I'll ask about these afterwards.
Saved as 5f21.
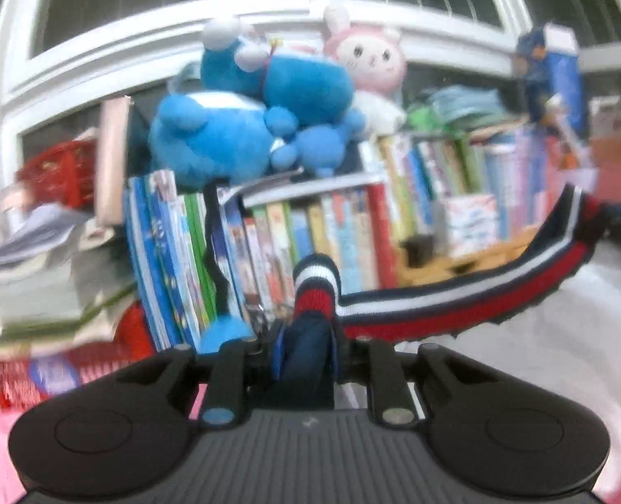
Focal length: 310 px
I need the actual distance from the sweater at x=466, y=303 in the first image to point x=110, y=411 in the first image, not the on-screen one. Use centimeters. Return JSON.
{"value_cm": 17.7}
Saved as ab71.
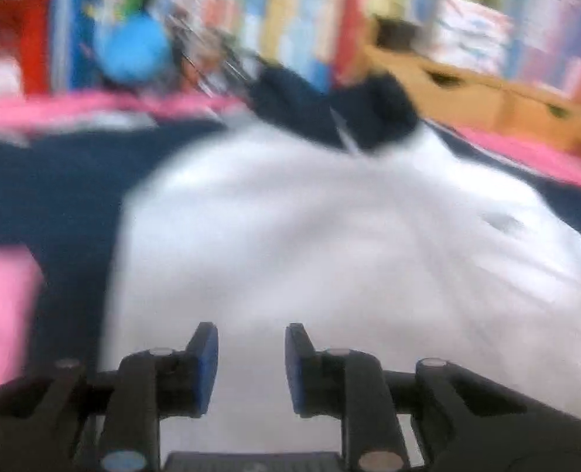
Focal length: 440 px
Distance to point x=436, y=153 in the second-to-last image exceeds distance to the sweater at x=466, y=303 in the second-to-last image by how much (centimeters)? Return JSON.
{"value_cm": 33.7}
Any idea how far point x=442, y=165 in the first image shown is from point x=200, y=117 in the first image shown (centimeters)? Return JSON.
{"value_cm": 41.2}
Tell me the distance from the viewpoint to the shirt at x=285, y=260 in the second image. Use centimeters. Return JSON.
{"value_cm": 25.2}
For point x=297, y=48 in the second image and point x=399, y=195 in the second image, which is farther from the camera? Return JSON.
{"value": "point x=297, y=48 in the second image"}
